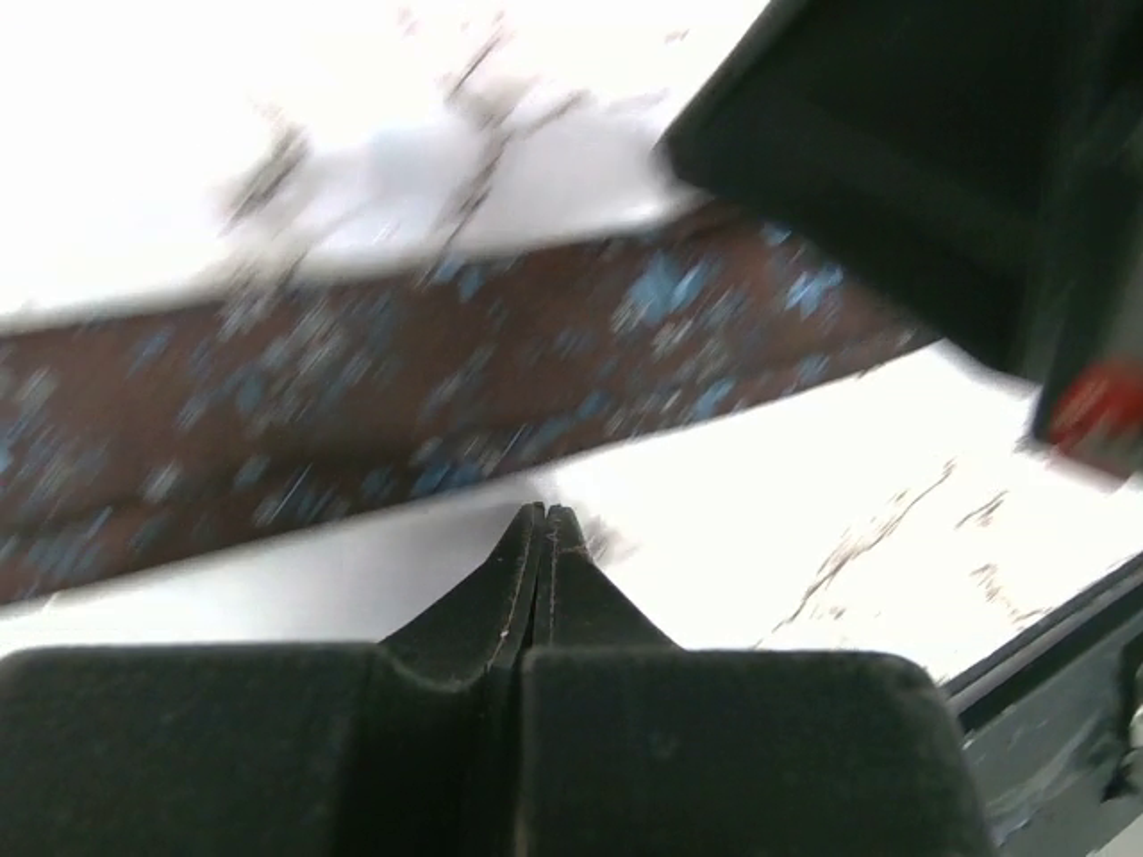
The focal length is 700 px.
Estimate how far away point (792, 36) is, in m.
0.093
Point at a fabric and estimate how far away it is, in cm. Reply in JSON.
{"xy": [181, 432], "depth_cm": 11.0}
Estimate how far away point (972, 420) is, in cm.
21.3
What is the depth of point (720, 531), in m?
0.179
